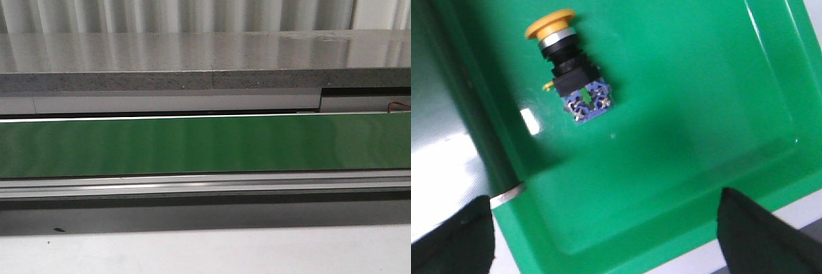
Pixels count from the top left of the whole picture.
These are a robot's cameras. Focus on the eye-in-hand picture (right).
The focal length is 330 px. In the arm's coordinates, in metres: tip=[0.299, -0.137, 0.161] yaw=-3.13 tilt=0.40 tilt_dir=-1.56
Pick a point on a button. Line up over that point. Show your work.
Button: at (568, 67)
Where the gripper would land: (608, 174)
Gap right in the picture ≈ -0.026 m
Gap up in the picture ≈ 0.079 m
Picture right, in the arm's axes = (cos(yaw), sin(yaw)) = (cos(-3.13), sin(-3.13)) = (-1.000, -0.012)
Picture up, in the arm's axes = (-sin(yaw), cos(yaw)) = (0.012, -1.000)
Move = gap right × picture right + gap up × picture up = -0.026 × (-1.000, -0.012) + 0.079 × (0.012, -1.000) = (0.027, -0.079) m
Target = tip + move = (0.299, -0.137) + (0.027, -0.079) = (0.326, -0.216) m
Length of the move = √(0.027² + (-0.079)²) = 0.083 m
Lined up to begin with (within 0.02 m)? 0.083 ≥ 0.02, so no
